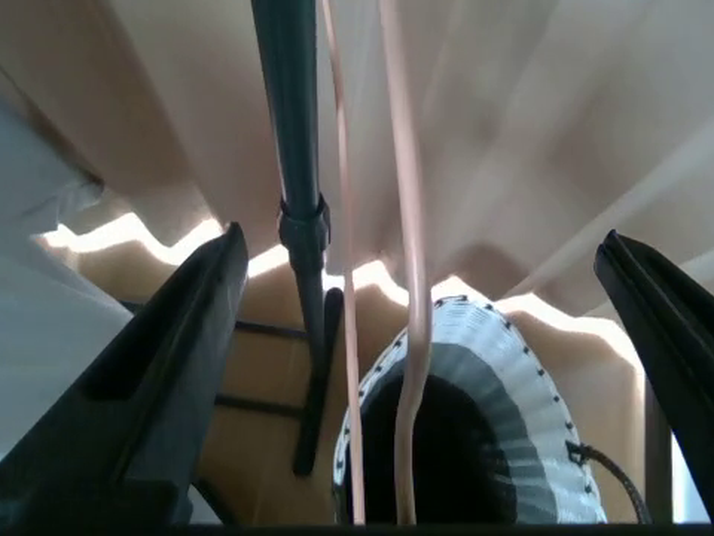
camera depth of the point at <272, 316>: 111.9 centimeters
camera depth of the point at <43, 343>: 47.1 centimeters
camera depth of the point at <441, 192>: 74.6 centimeters
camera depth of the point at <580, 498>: 65.6 centimeters
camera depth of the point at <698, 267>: 78.4 centimeters
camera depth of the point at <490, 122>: 56.7 centimeters
